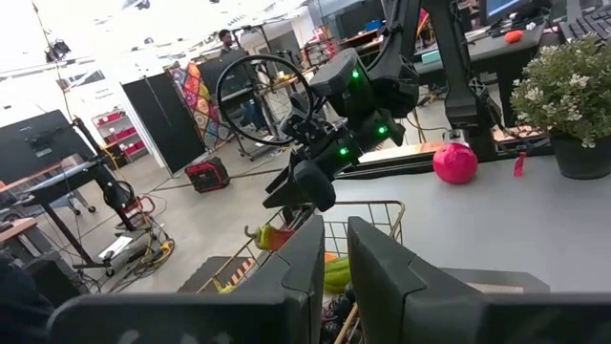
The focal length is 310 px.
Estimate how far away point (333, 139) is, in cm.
42.0
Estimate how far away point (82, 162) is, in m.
2.847
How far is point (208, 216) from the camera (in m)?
3.215
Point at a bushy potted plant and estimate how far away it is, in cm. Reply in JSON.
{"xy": [560, 98], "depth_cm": 44.2}
